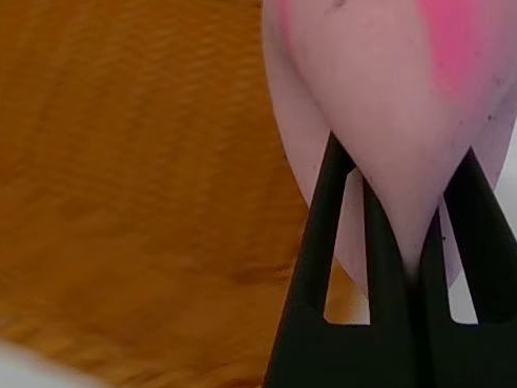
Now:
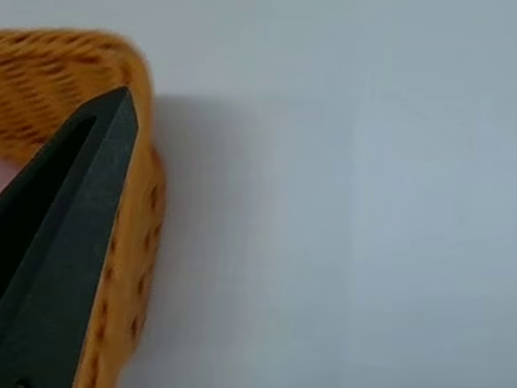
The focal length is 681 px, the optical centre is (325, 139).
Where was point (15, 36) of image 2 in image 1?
out of view
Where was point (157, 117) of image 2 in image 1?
out of view
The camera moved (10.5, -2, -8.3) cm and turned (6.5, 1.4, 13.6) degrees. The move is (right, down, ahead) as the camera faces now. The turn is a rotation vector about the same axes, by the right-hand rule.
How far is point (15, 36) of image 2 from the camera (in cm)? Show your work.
In image 1: out of view, so can't triangulate
Depth by eye ≈ 32.4 cm
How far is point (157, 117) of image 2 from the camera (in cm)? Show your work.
In image 1: out of view, so can't triangulate
Depth by eye ≈ 39.1 cm
